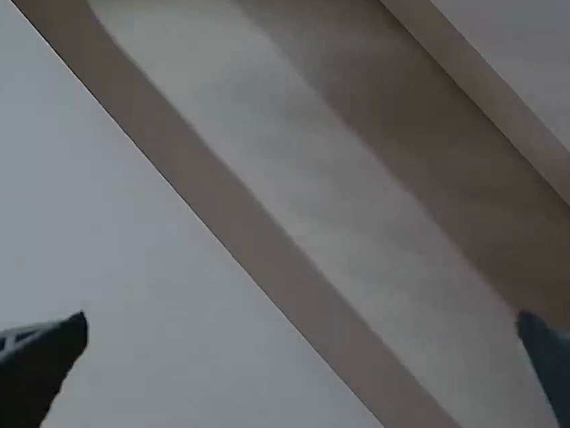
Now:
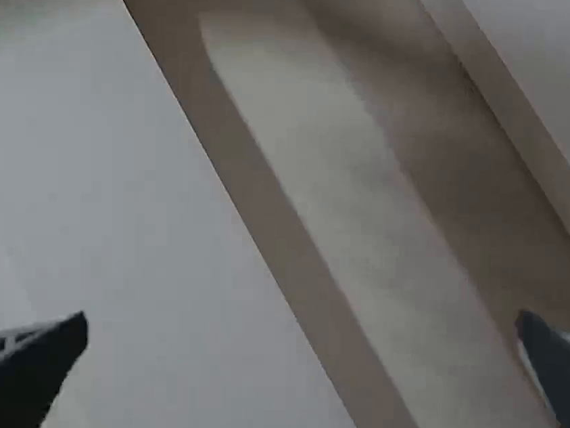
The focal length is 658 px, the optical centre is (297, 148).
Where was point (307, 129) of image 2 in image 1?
[220, 78]
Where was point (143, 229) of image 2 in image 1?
[69, 216]
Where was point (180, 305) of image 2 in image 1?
[125, 284]
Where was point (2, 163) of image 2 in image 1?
out of view
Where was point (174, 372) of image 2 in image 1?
[133, 352]
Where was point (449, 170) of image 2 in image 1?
[370, 92]
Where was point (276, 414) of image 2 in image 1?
[246, 370]
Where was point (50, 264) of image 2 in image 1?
out of view
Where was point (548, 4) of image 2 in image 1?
out of view
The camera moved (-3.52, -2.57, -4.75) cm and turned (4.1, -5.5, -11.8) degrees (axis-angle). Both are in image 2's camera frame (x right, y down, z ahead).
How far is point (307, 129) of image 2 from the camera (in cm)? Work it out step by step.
In image 1: (220, 78)
Lens distortion: small
Corrected for the turn = (220, 78) rotated by (-4.1, 5.5, 11.8) degrees = (294, 118)
Disparity in x = 294 - 307 = -13 px
Pixels from centre = 294 - 297 = -3 px
Depth = (focal length * move right - pixels from centre * move ahead) / disparity = (658 * (-3.52) - (-3) * (-4.75)) / (-13) = (-2316.16 - 14.25) / (-13) = -2330.41 / (-13) = 179.3 cm
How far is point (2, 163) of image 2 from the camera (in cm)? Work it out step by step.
In image 1: out of view, so can't triangulate
Depth: about 144.1 cm
